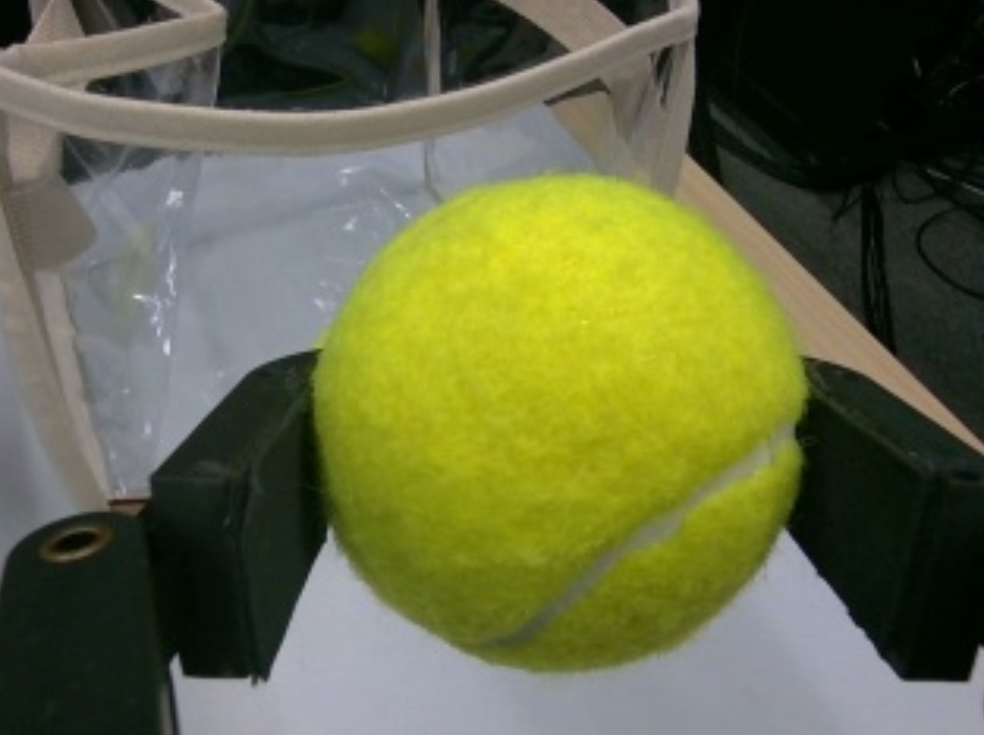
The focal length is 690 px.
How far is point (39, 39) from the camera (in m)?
0.264
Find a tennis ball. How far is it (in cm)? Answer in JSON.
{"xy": [561, 387], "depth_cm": 7.1}
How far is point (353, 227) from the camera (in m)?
0.435
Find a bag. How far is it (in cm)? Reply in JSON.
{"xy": [227, 127], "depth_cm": 15.1}
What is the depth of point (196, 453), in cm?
7.2
